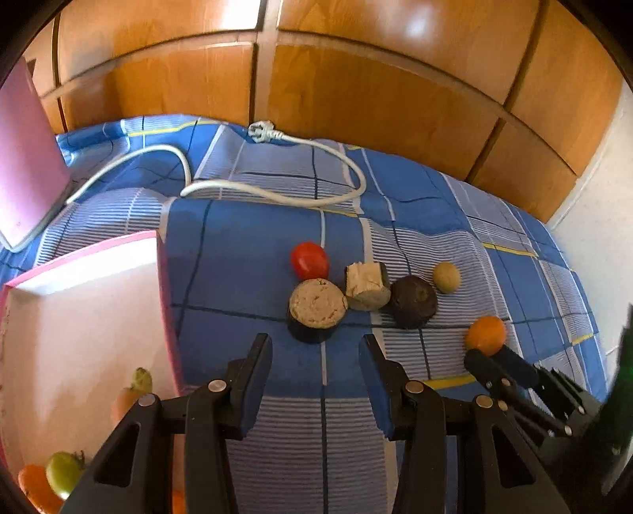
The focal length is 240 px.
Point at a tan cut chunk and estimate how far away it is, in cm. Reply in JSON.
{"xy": [366, 285], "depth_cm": 15.4}
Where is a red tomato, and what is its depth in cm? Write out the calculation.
Location: (309, 260)
Endpoints: (290, 262), (328, 259)
Size in the image = sqrt((328 - 290)**2 + (262 - 259)**2) = 38 px
Physical size ~ 2.6 cm
Depth = focal length * physical size / size in the image = 240 * 2.6 / 38 = 16.4 cm
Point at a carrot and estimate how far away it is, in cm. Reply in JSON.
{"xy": [127, 399], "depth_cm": 8.0}
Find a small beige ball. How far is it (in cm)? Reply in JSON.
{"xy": [446, 277], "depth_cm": 18.5}
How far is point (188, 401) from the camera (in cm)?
6.7
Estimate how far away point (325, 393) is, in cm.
13.3
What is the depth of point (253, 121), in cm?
28.8
